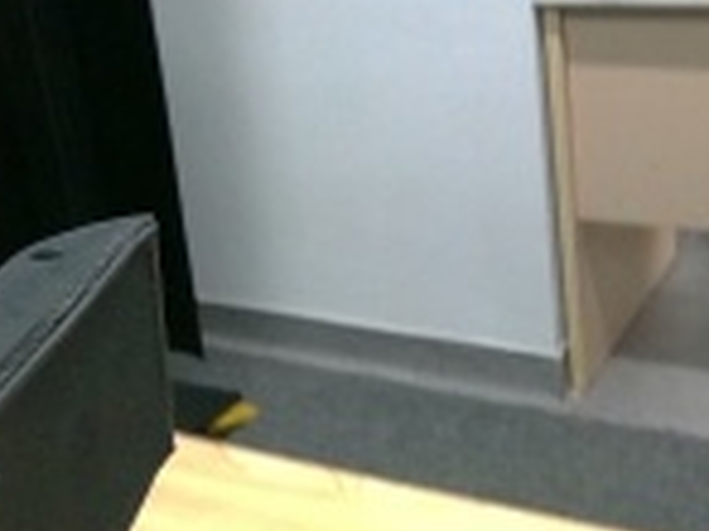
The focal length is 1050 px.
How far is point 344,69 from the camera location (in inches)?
68.60

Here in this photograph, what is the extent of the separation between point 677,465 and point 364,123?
74.8 centimetres

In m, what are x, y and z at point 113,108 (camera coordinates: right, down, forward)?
(-0.367, -0.246, 1.673)

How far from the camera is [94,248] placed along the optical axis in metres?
0.094

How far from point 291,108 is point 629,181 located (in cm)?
60.6

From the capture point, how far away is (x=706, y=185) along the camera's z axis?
1.514 metres

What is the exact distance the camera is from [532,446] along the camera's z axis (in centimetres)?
165.7

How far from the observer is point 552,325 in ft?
5.706

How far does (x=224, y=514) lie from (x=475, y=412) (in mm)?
1185

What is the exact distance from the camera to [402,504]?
60.4 cm

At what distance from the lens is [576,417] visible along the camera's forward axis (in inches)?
67.34

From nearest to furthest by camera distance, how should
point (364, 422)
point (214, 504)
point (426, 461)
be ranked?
point (214, 504) → point (426, 461) → point (364, 422)

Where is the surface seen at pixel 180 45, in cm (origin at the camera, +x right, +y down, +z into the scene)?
(-30.3, -39.5, 190.8)

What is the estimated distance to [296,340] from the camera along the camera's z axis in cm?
205.3

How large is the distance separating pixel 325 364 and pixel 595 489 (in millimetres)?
633

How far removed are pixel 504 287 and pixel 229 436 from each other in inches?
20.66

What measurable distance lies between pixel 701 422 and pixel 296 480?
1158 millimetres

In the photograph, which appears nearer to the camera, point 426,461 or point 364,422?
point 426,461

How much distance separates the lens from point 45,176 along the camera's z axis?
5.568 ft

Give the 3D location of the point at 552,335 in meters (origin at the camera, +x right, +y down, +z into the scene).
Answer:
(0.337, 0.117, 1.749)

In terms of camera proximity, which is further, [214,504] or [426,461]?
[426,461]

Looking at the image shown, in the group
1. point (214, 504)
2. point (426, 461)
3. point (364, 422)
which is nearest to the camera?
point (214, 504)
